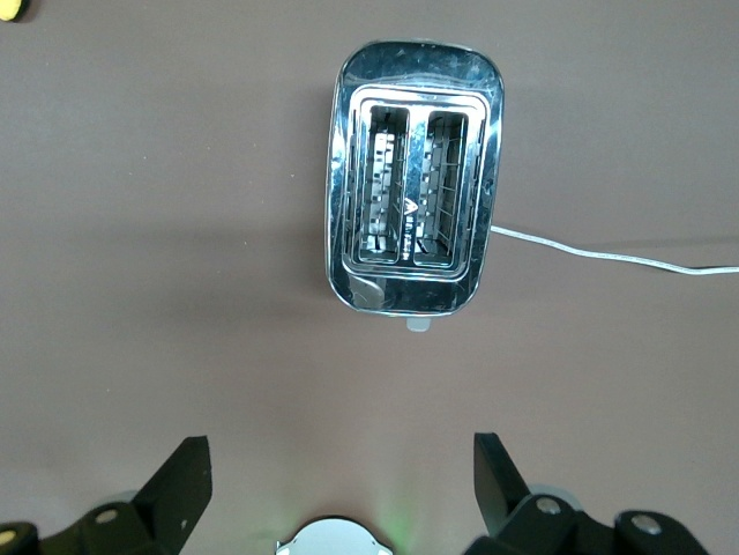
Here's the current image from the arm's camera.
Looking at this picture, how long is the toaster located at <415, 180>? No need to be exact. 243 millimeters
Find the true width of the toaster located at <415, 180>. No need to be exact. 155 millimeters
